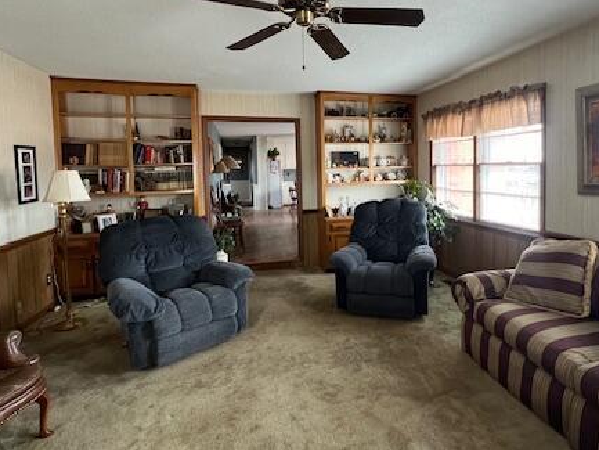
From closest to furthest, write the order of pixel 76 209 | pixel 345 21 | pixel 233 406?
pixel 345 21 < pixel 233 406 < pixel 76 209

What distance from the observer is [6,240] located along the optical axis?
3.80 metres

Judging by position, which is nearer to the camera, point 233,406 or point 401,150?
point 233,406

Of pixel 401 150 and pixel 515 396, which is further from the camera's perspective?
pixel 401 150

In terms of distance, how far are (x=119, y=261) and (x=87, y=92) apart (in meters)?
2.51

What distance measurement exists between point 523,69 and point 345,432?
333cm

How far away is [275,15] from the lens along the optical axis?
2.58 m

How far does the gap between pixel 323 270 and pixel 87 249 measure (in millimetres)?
2816

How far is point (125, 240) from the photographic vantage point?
11.3 ft

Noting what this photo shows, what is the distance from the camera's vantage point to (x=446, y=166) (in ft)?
15.8

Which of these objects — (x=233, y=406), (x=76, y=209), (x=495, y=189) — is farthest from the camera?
(x=76, y=209)

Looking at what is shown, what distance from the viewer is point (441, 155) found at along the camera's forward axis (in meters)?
4.89

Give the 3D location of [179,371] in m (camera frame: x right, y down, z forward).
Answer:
(-0.82, 1.01, 2.97)

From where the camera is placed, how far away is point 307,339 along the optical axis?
330 centimetres

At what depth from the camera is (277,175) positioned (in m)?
12.7

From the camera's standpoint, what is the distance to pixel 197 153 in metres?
4.97

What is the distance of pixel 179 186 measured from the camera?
5074 millimetres

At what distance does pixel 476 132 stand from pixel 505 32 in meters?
1.29

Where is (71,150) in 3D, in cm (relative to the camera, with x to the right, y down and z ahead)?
(-263, -91, 482)

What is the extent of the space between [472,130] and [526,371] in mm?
2697

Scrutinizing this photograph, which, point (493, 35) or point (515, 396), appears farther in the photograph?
point (493, 35)

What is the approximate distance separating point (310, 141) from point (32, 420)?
4097mm

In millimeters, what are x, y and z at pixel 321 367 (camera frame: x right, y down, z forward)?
(180, 992, 2846)
